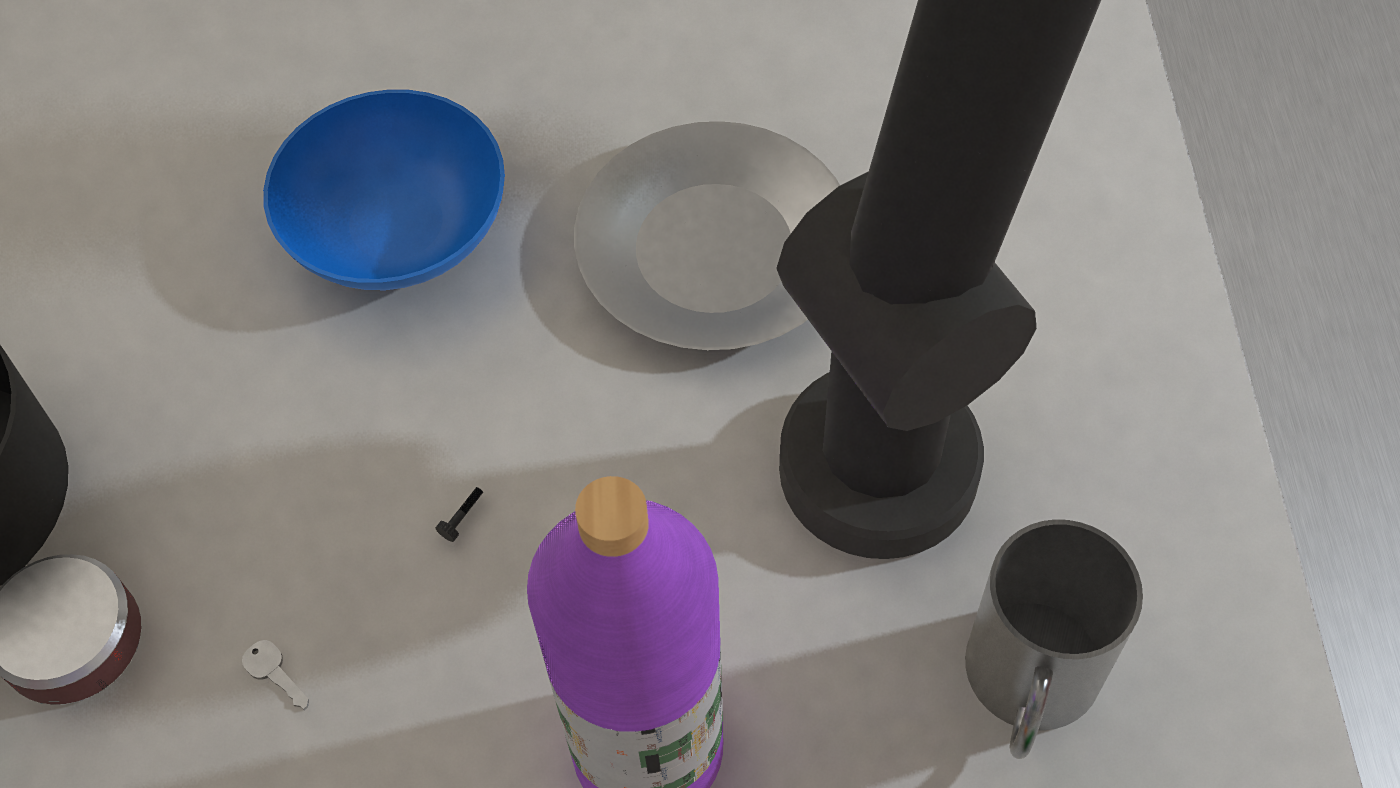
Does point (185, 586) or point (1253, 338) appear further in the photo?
point (1253, 338)

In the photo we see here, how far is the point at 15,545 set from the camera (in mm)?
1009

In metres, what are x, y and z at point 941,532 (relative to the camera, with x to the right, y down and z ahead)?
(0.146, 0.084, 1.005)

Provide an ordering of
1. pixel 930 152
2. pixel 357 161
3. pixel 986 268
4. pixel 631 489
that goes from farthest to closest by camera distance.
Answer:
pixel 357 161 > pixel 986 268 > pixel 930 152 > pixel 631 489

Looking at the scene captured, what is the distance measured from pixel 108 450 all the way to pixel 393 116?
0.983 feet

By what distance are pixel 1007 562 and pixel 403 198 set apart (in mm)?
502

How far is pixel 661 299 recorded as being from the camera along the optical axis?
3.648ft

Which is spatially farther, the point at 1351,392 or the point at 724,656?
the point at 1351,392

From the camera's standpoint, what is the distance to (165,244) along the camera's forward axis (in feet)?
3.772

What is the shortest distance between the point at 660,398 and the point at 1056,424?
255 mm

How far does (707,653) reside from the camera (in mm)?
778

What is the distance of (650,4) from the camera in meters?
1.252

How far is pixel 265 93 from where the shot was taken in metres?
1.216

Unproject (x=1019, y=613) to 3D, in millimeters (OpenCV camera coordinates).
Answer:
(191, 131, 994)

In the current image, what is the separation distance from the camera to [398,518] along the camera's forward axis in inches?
40.93

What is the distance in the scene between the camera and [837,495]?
3.288 feet

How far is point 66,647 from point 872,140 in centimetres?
62.9
